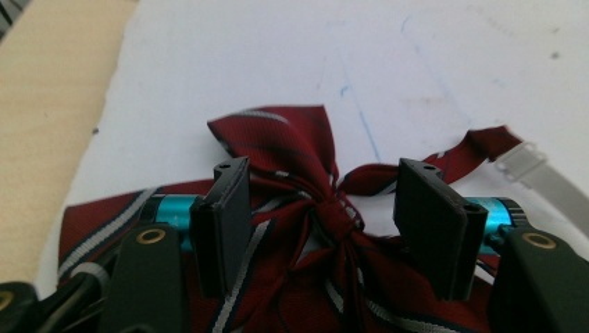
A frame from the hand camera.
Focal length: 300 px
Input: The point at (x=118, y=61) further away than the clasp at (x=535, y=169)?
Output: Yes.
